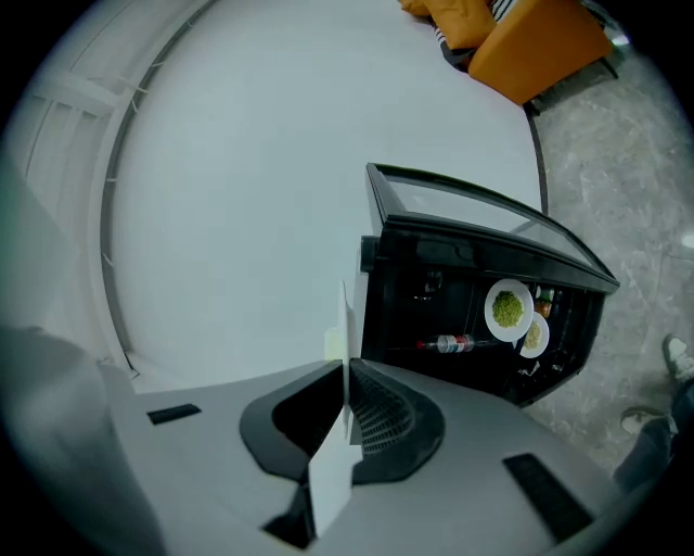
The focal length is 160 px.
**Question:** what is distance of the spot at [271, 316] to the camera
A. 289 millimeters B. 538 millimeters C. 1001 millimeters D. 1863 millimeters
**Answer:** B.

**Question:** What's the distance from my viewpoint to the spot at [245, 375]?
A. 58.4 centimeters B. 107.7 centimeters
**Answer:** A.

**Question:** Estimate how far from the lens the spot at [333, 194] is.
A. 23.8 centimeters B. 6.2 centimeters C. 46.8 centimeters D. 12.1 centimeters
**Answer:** C.

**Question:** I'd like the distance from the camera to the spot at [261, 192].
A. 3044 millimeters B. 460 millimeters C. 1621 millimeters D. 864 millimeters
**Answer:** B.

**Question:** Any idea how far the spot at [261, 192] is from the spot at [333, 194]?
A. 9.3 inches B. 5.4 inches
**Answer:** A.

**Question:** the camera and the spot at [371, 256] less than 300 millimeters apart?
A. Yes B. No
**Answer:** A.

